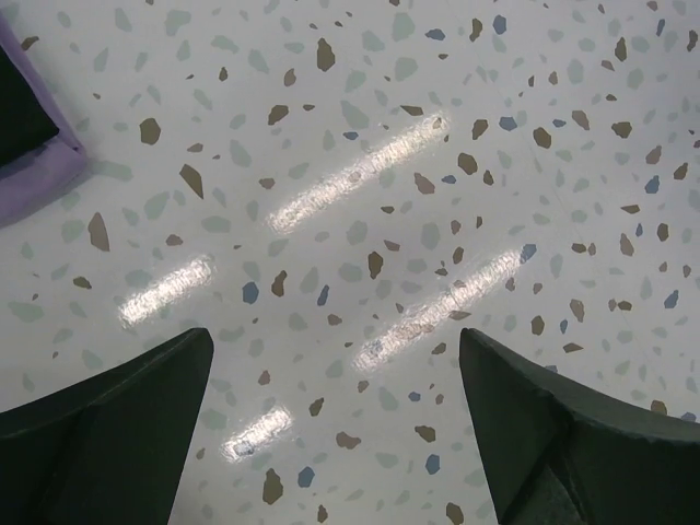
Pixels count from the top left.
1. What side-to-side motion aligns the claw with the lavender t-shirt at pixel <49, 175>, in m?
left by 0.190 meters
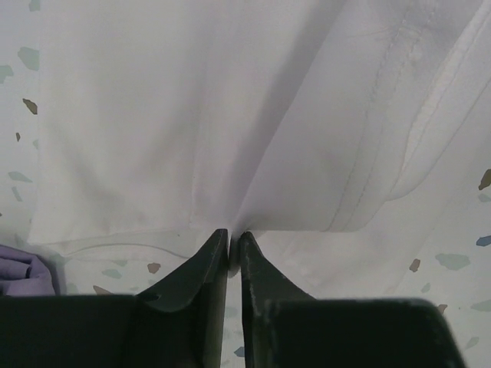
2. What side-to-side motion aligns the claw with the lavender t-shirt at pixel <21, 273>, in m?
left by 0.149 meters
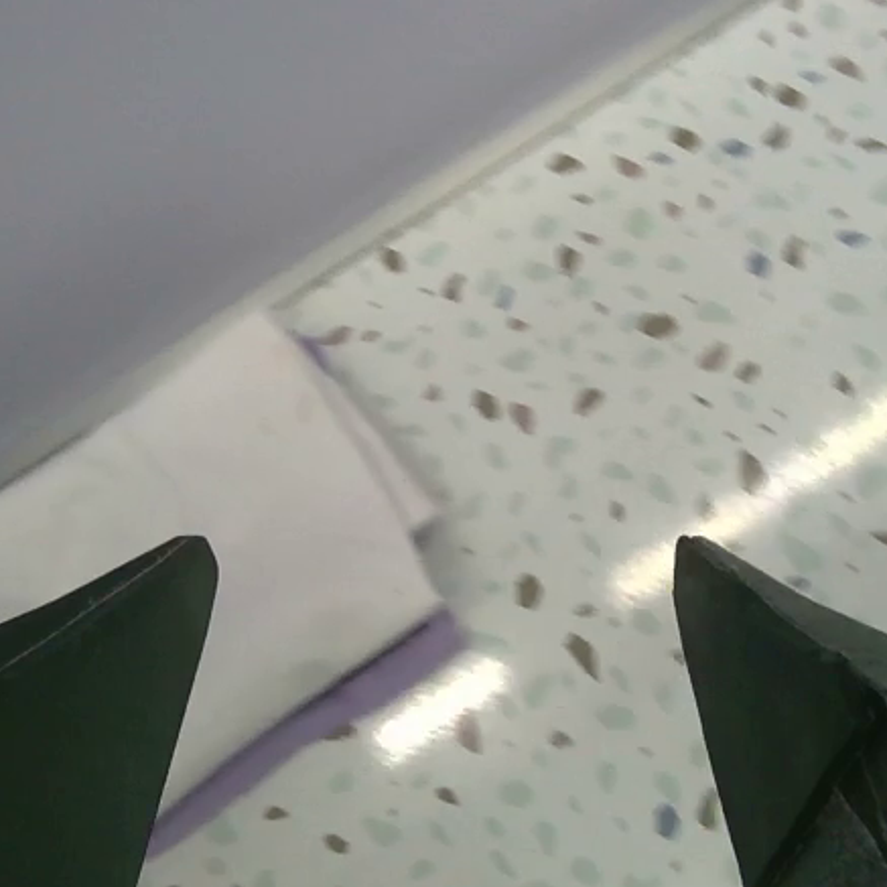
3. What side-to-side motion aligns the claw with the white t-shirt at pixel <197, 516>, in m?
left by 0.146 meters
